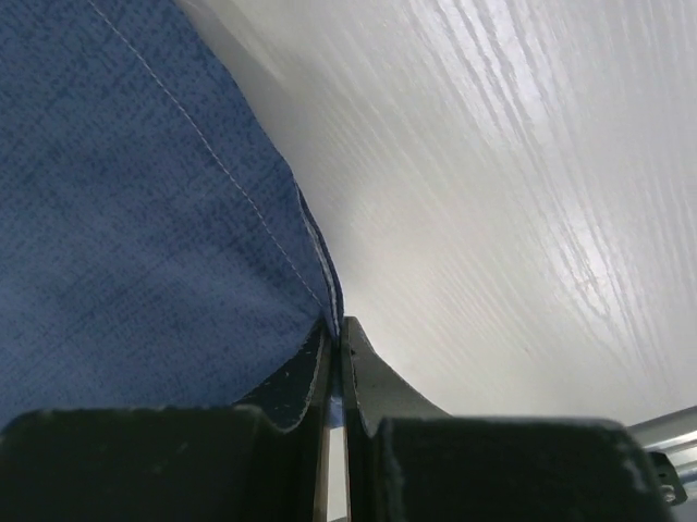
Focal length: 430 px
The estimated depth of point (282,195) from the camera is 15.2 cm.
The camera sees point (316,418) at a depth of 6.7 cm.
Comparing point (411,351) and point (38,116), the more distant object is point (411,351).
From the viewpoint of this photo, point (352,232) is 17.4 cm away.
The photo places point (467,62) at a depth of 13.5 cm.
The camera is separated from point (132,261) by 17.1 cm.
